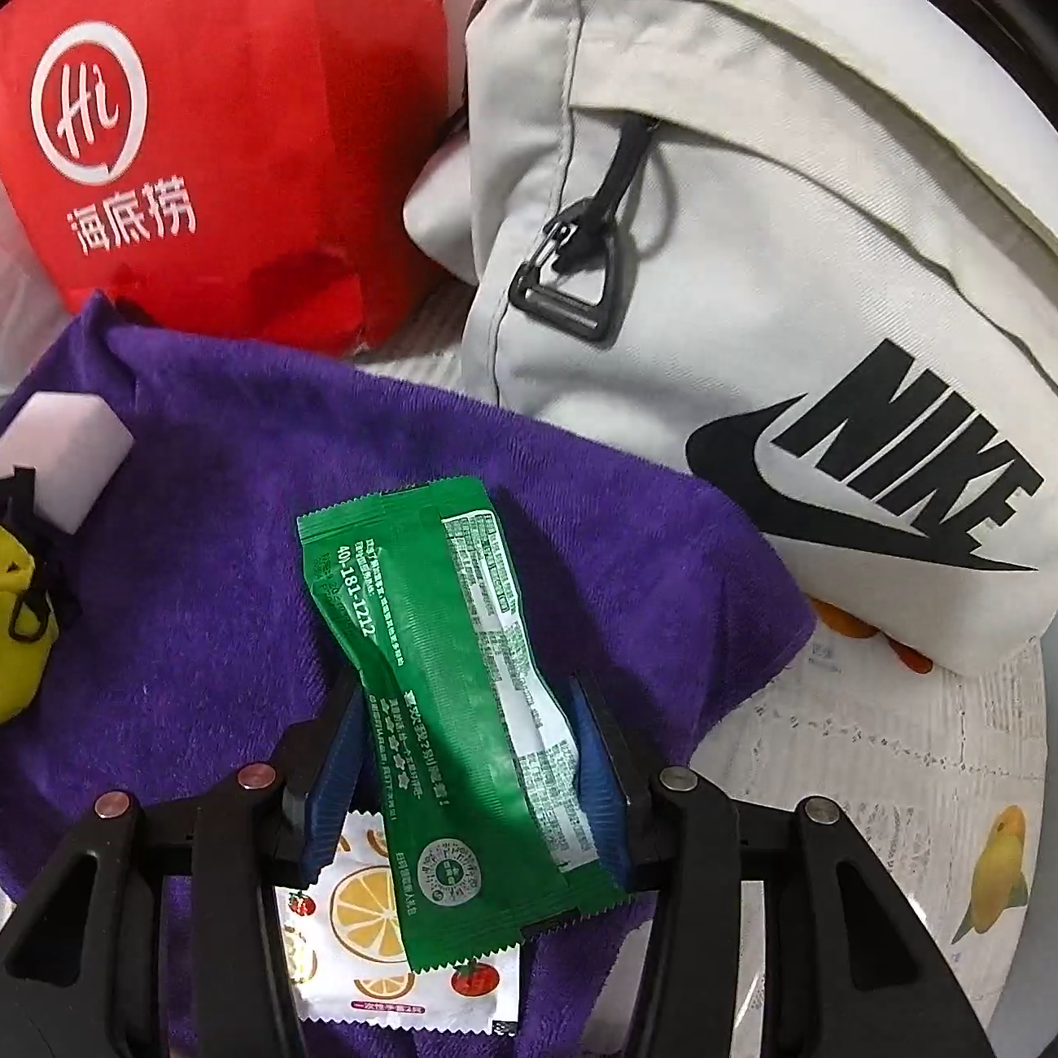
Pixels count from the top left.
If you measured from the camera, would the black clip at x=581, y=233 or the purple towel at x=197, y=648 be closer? The black clip.
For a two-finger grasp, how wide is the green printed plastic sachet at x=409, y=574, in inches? 1.6 inches.
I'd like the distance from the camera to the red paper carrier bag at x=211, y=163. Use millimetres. 123 millimetres.
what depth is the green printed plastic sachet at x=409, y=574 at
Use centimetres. 12.1 centimetres.
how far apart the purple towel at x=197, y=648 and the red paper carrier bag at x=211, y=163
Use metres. 0.175 metres.
